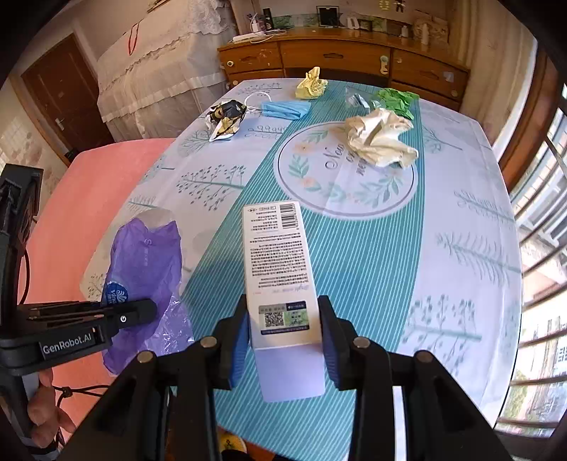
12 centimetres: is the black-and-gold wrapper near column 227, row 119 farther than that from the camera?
yep
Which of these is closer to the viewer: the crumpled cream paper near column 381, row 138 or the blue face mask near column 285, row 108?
the crumpled cream paper
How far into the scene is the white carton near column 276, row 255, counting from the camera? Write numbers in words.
twelve centimetres
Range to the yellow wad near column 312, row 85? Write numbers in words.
thirty-four centimetres
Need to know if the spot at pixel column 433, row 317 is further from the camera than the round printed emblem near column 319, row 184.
nope
